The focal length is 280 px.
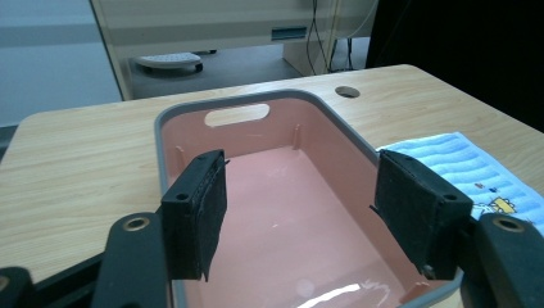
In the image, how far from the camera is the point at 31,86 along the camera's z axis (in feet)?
3.775

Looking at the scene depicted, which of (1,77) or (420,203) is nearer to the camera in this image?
(420,203)

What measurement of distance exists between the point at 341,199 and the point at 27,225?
337 mm

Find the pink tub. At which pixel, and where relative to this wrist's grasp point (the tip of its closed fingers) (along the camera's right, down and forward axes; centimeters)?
(270,212), offset (-1.2, 5.8, 19.8)

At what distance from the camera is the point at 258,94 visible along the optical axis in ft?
1.122

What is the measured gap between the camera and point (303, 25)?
1497 mm

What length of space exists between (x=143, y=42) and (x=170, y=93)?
0.412 m

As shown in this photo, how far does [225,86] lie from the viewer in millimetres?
1754

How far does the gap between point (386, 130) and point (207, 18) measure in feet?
3.795

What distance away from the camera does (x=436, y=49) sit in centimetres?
124.2

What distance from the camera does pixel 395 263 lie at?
259 millimetres

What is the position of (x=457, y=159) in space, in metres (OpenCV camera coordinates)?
(0.258, 0.008, 0.386)

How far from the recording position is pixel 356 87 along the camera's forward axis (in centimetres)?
57.0

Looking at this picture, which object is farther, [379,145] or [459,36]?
[459,36]

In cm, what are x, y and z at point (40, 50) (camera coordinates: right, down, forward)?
(-91.6, -40.9, 109.1)

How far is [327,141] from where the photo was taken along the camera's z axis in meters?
0.335

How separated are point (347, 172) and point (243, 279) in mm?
154
